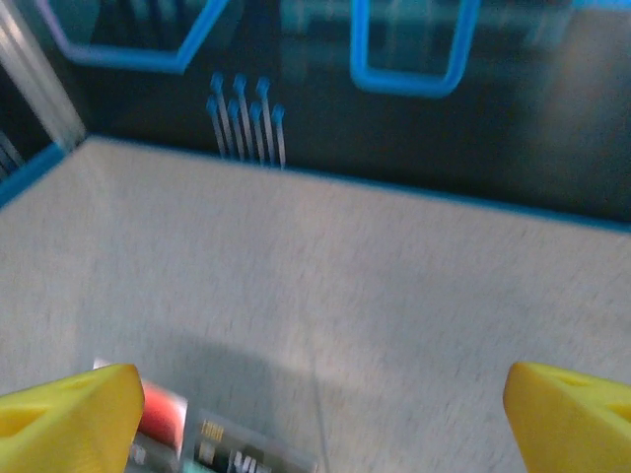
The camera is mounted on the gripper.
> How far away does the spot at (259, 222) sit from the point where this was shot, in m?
0.540 m
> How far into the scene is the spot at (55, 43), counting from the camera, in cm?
61.3 cm
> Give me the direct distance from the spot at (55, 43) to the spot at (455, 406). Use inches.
30.2 in
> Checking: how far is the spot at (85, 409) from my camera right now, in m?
0.074 m
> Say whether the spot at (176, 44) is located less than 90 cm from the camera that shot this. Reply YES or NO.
YES
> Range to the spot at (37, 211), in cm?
58.0 cm
